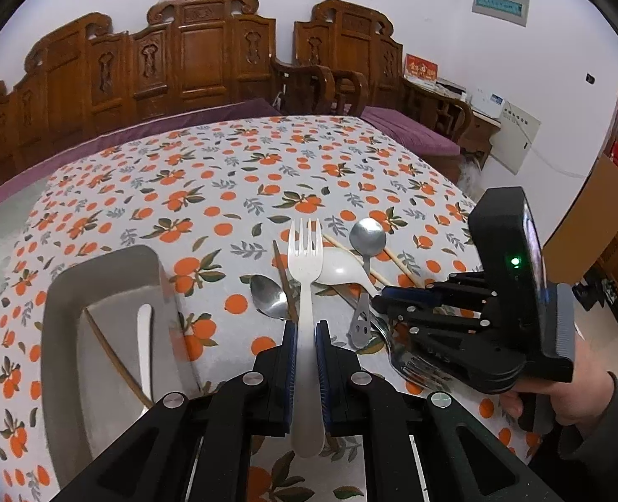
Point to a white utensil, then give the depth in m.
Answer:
(143,348), 0.167 m

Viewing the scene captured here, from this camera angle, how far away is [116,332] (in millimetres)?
177

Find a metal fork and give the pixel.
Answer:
(412, 363)

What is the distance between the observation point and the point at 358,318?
8.98 inches

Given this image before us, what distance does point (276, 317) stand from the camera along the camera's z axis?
219 mm

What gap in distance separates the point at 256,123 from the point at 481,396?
64.9 cm

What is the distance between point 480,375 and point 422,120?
1489 mm

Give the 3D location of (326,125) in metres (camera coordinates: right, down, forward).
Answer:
(0.043, -0.317, 0.594)

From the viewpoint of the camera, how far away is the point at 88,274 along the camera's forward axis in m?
0.17

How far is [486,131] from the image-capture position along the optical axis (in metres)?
1.24

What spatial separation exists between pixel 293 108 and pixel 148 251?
88.9 centimetres

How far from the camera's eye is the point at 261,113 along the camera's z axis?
3.093ft

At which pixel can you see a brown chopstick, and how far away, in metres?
(113, 356), 0.161 metres

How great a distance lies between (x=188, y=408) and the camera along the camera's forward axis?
0.06 meters

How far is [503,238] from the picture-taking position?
9.6 centimetres

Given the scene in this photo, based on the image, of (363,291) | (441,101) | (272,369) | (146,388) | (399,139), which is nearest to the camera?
(272,369)

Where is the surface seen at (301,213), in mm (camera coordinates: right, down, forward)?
(-10, -47, 323)

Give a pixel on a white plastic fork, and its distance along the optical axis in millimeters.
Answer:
[306, 255], 175 millimeters

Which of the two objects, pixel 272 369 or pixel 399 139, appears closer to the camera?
pixel 272 369

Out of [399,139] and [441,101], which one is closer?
[399,139]

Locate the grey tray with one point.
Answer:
(63, 297)

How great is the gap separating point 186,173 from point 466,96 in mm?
1916
